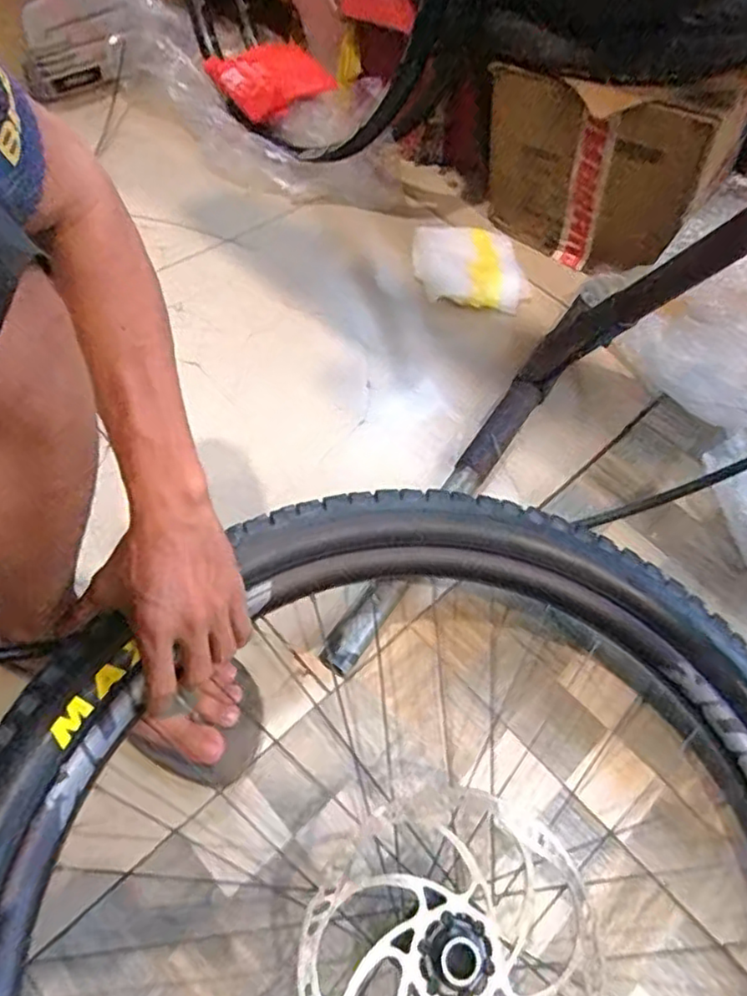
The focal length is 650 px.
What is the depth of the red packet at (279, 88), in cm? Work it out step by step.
Edges: (204, 62), (337, 87)
Real size: about 22.3 cm
Size in pixels = sqrt((337 - 204)^2 + (87 - 62)^2) = 135 px
Depth = focal length * real size / size in pixels = 650 * 22.3 / 135 = 107.4 cm
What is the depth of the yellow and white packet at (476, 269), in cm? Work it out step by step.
Edges: (412, 262), (525, 279)
Real size: about 16.3 cm
Size in pixels = sqrt((525 - 412)^2 + (279 - 262)^2) = 114 px
Depth = focal length * real size / size in pixels = 650 * 16.3 / 114 = 92.9 cm
